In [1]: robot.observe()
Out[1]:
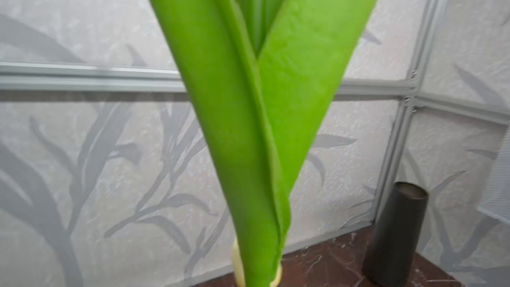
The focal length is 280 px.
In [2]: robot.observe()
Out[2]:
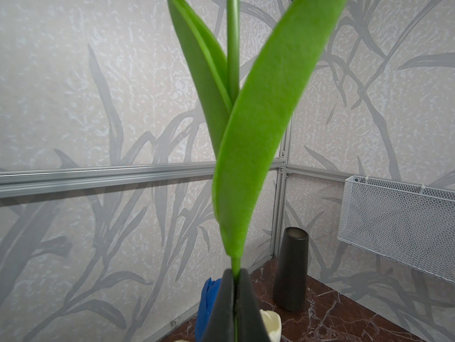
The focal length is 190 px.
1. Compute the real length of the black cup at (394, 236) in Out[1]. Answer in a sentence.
The span of the black cup at (394, 236) in Out[1] along its longest direction is 223mm.
